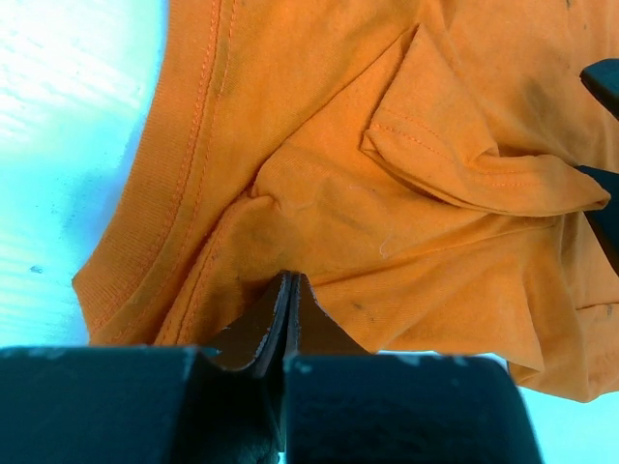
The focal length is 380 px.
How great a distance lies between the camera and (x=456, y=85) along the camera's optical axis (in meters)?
0.173

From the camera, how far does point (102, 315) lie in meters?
0.112

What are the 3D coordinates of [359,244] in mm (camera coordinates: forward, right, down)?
(156, 21, 3)

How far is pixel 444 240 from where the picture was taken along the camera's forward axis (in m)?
0.187

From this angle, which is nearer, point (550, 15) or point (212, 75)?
point (212, 75)

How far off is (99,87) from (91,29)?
15mm

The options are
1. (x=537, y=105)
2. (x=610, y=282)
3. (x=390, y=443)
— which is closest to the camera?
(x=390, y=443)

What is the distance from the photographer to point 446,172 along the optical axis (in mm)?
171

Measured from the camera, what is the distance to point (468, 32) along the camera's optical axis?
0.600 ft

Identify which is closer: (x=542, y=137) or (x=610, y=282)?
(x=542, y=137)

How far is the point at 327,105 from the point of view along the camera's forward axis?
14.8cm

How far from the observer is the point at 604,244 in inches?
9.19

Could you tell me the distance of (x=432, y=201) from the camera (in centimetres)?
17.7

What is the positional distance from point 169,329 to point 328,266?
6.3 cm

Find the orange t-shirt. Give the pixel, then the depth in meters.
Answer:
(406, 192), 0.172 meters

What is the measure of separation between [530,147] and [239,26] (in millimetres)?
180

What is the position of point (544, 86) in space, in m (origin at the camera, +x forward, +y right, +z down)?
(0.222, 0.140, -0.088)

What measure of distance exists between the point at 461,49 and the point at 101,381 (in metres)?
0.204
